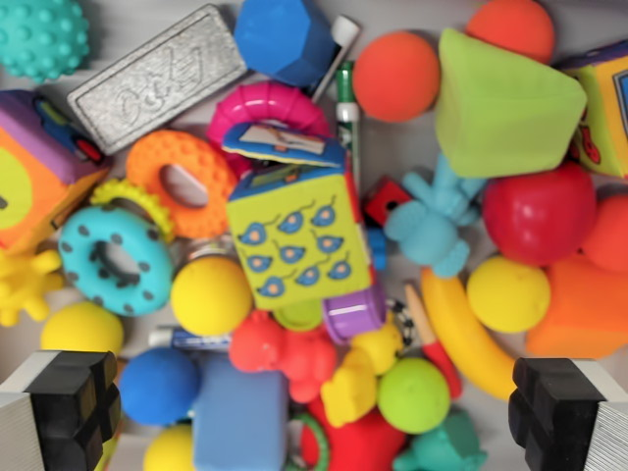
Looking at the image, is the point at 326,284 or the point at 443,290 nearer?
the point at 326,284

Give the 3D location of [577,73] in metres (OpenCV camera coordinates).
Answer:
(0.169, -0.108, 0.330)

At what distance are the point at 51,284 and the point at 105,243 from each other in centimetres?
5.5

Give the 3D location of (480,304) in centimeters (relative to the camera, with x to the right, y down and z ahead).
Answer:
(12.8, 5.5, 40.1)

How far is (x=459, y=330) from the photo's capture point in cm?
40.9

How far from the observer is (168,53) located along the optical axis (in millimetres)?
352

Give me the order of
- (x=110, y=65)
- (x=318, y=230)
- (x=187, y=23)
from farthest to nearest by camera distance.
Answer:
(x=110, y=65) → (x=187, y=23) → (x=318, y=230)

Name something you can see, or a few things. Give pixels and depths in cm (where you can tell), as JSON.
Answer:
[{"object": "yellow duck", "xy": [355, 378], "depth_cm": 39.5}, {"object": "teal spotted ring", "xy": [116, 260]}, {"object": "blue block", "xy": [240, 417], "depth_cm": 41.5}, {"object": "green ball", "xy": [414, 394], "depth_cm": 40.9}, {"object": "yellow ball", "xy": [211, 294], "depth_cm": 37.0}, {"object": "blue ball", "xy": [157, 385], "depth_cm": 39.4}]

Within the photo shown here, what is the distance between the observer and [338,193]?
0.956ft

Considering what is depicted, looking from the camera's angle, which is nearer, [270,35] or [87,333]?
[270,35]

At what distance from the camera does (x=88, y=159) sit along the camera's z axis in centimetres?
36.1

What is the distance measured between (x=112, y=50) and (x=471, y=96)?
0.850 feet

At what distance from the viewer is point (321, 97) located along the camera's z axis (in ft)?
1.267

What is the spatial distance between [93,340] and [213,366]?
101 mm

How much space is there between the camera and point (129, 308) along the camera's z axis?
40.3 cm

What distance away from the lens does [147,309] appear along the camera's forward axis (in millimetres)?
398

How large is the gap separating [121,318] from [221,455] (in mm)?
147

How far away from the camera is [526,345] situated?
1.432 feet
